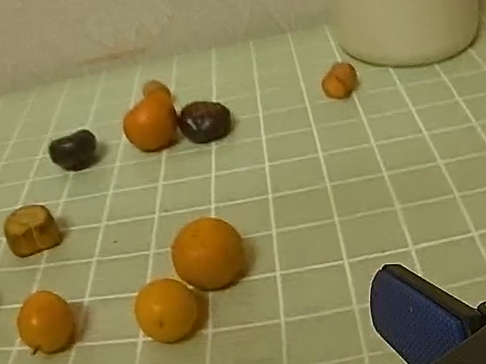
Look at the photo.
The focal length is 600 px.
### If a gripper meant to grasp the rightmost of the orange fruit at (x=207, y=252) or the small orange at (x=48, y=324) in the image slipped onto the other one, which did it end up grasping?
the small orange

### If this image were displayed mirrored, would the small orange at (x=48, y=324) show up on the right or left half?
right

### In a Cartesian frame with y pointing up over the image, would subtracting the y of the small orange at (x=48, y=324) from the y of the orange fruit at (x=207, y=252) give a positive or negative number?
positive

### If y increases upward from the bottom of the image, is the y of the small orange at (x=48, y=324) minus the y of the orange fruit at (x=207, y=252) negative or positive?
negative

